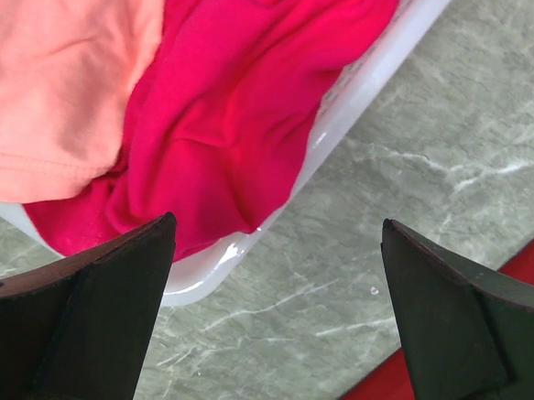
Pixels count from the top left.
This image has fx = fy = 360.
How far forward must the end effector still travel before its fingertips come level with the red cloth near <261, 34>?

8.5 cm

How much do the fingers need to go left or right to get in line with the red cloth near <261, 34>?

left 1.0 cm

